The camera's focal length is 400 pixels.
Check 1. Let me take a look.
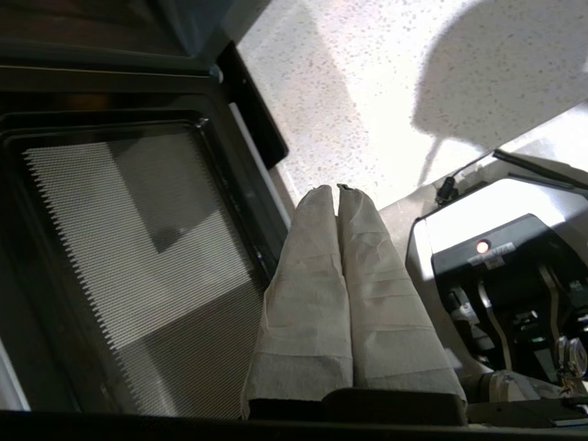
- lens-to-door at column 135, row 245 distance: 31.0 cm
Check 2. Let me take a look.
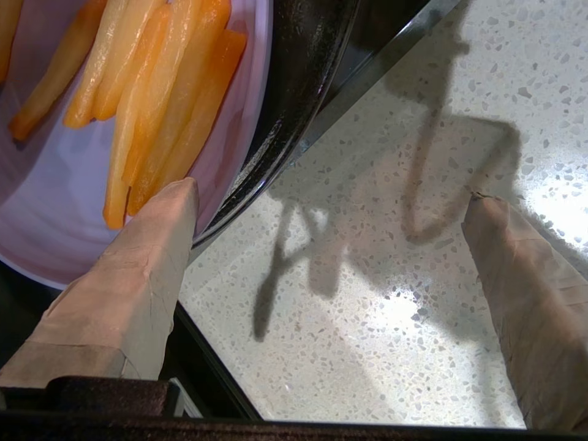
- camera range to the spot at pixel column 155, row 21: 13.5 cm
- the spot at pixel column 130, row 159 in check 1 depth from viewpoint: 33.4 cm
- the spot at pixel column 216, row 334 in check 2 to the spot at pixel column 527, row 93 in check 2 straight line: 21.2 cm
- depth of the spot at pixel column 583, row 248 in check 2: 16.1 cm
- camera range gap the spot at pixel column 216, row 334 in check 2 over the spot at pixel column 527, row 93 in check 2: 9.7 cm
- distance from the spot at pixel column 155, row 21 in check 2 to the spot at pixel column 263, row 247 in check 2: 12.4 cm
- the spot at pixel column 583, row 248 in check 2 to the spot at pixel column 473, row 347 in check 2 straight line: 6.6 cm
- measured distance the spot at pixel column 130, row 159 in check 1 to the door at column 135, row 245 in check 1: 7.6 cm
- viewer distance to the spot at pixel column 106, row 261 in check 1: 29.0 cm
